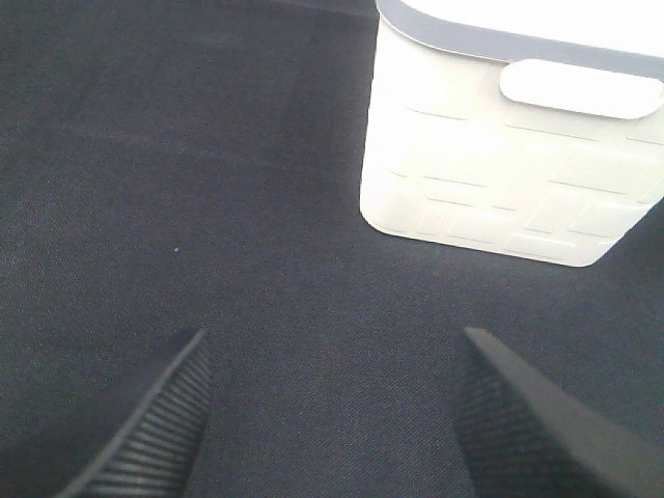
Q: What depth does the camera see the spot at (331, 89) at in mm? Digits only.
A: 579
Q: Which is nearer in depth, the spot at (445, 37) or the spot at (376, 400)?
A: spot at (445, 37)
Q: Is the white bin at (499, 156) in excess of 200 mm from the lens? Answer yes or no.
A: Yes.
